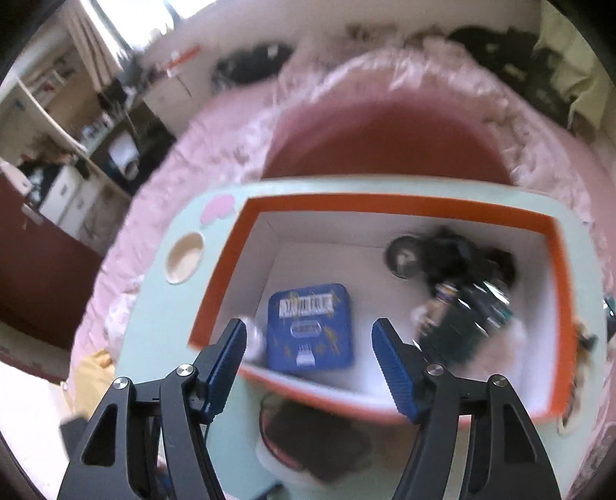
[request] From this vantage point, how far off is the surface at <487, 276>?
(A) 11.5 cm
(B) 19.4 cm
[reply] (A)
[request] Depth of the surface at <323, 399> from the viewer?
(A) 6.7 cm
(B) 4.4 cm
(C) 10.2 cm
(D) 2.9 cm
[reply] (C)
[request] The surface at <370, 382> nearer to the lens than the surface at <299, 115>?
(A) Yes
(B) No
[reply] (A)
[request] I'd like the distance from the camera to the surface at <116, 234>.
(A) 272.1 cm
(B) 135.9 cm
(C) 33.9 cm
(D) 67.9 cm
[reply] (B)
